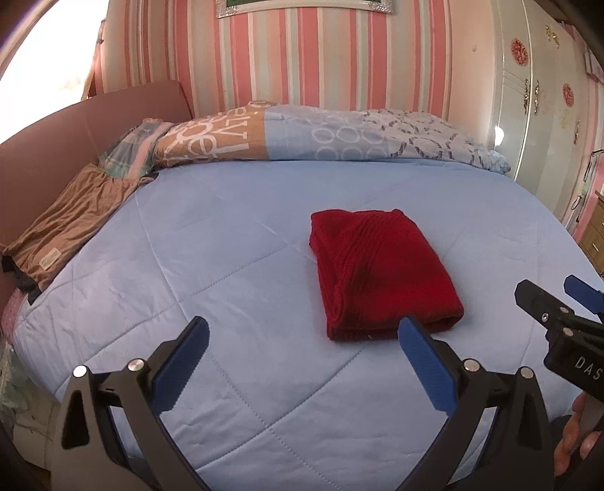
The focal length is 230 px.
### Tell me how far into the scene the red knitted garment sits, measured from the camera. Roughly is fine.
The depth of the red knitted garment is 33 cm.

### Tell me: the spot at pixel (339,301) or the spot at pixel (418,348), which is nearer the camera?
In the depth comparison of the spot at pixel (339,301) and the spot at pixel (418,348), the closer one is the spot at pixel (418,348).

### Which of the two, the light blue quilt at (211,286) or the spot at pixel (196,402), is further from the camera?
Measured from the camera, the farther of the light blue quilt at (211,286) and the spot at pixel (196,402) is the light blue quilt at (211,286).

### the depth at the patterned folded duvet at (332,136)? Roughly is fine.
In camera coordinates, the patterned folded duvet at (332,136) has a depth of 85 cm.

